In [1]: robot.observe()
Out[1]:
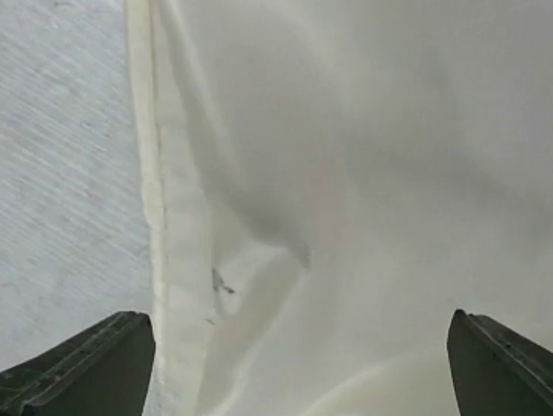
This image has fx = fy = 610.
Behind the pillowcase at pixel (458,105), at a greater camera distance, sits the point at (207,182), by 3 cm.
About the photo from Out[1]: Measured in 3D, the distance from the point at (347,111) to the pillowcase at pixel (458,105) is 3 cm.
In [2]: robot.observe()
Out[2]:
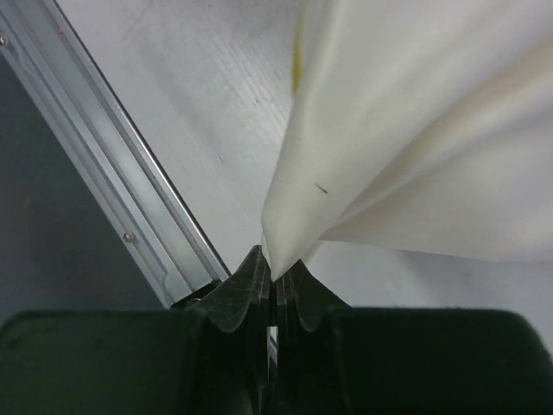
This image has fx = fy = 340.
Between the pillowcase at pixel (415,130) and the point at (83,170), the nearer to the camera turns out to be the pillowcase at pixel (415,130).
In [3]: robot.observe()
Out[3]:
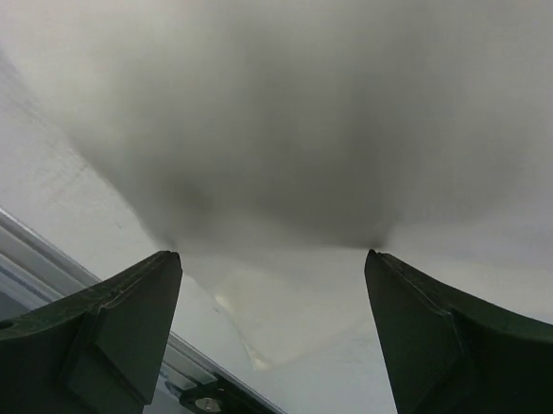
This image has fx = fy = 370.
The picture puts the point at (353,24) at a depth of 15 cm.
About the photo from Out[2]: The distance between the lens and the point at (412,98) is 19 cm.
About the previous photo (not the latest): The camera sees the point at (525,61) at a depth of 18 cm.
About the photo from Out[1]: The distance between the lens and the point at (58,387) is 9 cm.
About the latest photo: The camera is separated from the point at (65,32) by 17 cm.
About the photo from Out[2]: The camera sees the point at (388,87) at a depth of 19 cm.
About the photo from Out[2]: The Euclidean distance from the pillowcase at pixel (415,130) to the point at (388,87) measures 3 cm.
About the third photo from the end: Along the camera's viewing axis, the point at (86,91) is 20 cm out.
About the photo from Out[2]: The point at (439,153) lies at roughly 21 cm from the camera.
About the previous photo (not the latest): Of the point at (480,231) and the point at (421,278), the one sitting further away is the point at (421,278).
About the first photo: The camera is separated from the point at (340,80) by 18 cm.
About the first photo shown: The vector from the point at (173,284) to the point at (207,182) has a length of 5 cm.
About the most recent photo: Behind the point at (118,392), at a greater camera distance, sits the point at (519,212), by 11 cm.
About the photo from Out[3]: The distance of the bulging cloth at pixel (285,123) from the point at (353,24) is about 5 cm.
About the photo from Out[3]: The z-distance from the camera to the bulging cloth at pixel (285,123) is 18 cm.
